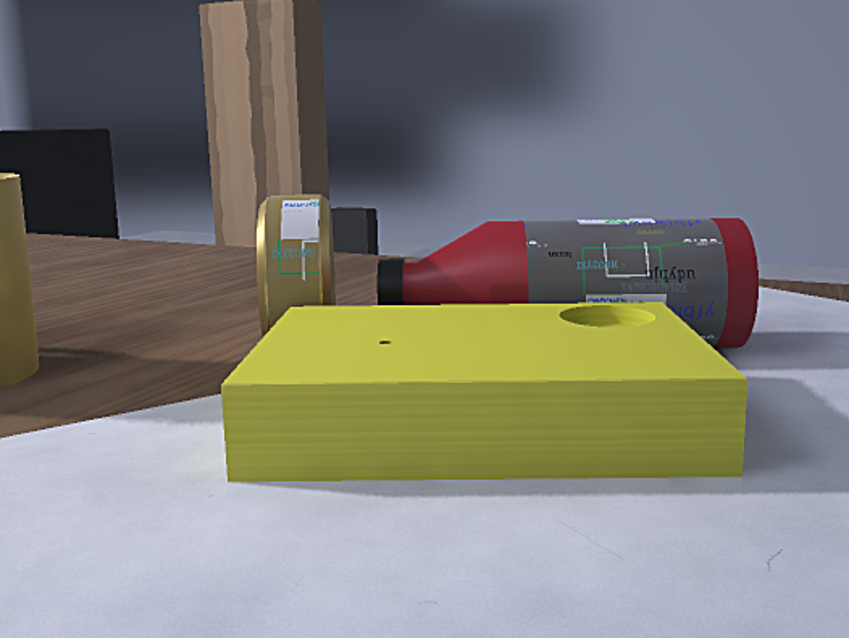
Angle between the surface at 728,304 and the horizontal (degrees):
83
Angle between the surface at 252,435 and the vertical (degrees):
0
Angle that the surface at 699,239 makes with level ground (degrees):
39
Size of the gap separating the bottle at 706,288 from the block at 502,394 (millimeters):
15
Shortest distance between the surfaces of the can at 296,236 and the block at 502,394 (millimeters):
6
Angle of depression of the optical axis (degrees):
13
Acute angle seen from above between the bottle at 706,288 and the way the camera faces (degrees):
88
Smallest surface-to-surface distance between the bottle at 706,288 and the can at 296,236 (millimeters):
23
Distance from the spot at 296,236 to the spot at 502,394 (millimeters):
166
